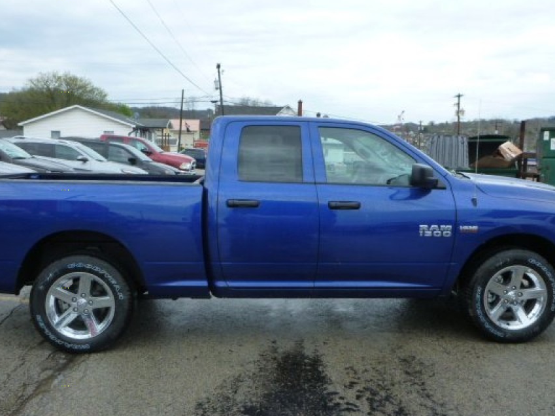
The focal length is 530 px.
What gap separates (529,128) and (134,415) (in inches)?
626

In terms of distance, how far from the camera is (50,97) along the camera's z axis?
6539cm

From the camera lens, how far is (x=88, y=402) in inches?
131

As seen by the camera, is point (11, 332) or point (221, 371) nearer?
point (221, 371)

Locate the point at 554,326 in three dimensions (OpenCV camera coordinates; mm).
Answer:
(2539, 1093, 4892)

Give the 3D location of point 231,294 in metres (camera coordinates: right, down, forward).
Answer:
(-0.37, 0.69, 4.21)

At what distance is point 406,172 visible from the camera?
426cm

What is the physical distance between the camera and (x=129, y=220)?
3986 mm

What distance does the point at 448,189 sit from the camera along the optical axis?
422cm

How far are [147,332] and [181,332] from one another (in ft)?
0.98

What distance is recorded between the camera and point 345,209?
160 inches

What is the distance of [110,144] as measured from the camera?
16.7 m

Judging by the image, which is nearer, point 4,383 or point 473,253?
point 4,383

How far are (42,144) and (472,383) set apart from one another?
1340 cm

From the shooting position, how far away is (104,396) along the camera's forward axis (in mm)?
3429

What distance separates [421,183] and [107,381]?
8.87 ft

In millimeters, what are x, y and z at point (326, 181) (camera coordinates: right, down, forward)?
(384, -205, 4144)

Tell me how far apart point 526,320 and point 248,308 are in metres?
2.55

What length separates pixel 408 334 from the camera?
15.3ft

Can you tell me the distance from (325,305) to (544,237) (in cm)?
217

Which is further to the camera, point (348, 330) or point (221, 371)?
point (348, 330)
